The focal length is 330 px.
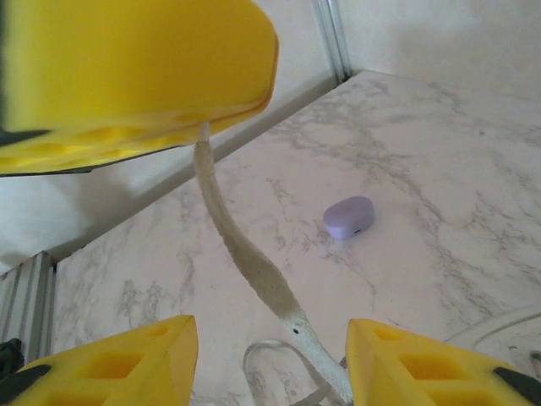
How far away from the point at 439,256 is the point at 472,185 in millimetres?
108

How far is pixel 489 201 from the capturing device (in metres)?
0.35

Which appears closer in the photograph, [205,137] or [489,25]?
[205,137]

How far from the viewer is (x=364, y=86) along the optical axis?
64.7cm

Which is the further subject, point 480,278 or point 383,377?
point 480,278

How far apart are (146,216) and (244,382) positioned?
0.38m

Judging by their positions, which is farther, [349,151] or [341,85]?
[341,85]

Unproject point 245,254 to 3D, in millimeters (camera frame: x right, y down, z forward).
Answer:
(-6, 11, 77)

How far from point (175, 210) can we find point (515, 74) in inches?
21.26

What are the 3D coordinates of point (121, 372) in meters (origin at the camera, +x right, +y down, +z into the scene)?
(-0.033, 0.037, 0.073)

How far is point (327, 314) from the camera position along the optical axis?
0.33m

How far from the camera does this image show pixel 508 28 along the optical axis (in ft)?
1.37

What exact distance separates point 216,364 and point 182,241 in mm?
214

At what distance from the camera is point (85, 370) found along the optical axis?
66 mm

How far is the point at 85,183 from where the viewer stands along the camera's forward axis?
2.025 feet

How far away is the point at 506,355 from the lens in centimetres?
19.3

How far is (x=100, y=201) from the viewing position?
25.37 inches

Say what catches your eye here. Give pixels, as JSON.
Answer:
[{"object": "lace", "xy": [254, 271]}]
